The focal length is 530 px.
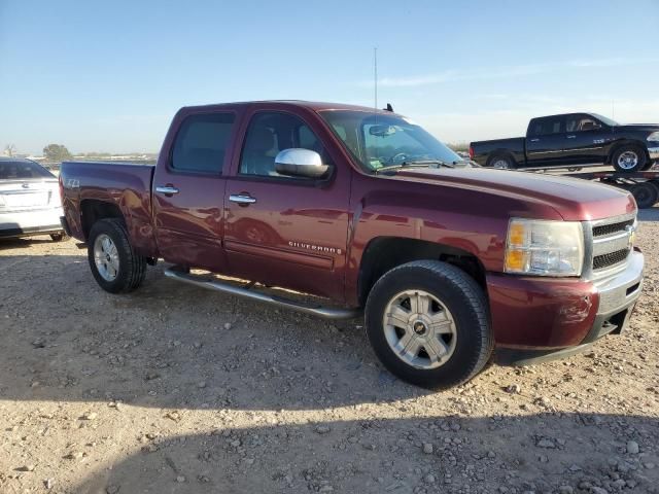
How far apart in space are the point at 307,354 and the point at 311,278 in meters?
0.61

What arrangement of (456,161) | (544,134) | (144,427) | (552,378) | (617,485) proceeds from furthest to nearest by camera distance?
(544,134) > (456,161) > (552,378) > (144,427) > (617,485)

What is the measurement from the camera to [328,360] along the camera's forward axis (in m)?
3.89

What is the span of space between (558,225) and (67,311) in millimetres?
4376

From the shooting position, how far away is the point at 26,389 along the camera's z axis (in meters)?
3.50

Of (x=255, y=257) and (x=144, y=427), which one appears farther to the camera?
(x=255, y=257)

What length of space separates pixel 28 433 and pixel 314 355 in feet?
6.21

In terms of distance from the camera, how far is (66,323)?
4691 mm

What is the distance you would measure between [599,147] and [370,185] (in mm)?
11618

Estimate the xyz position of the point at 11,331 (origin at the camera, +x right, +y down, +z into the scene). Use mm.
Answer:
(-2744, 734, 4539)

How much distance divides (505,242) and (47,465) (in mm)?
2684

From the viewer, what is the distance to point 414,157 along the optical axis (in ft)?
13.4

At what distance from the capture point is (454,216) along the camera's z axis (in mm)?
3105

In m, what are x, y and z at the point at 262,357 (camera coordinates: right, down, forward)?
(-0.50, 0.83, 3.93)

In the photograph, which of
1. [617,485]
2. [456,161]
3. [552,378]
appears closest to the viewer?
[617,485]

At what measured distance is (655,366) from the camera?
12.1 ft

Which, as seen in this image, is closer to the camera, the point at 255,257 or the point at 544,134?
the point at 255,257

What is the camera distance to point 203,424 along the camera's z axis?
9.95 feet

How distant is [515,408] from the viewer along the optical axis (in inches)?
125

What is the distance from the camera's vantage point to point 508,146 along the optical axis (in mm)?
14391

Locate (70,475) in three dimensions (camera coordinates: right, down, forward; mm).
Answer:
(-1275, 1128, 2588)

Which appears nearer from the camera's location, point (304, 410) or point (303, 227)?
point (304, 410)

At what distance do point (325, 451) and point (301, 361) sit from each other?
1133 mm
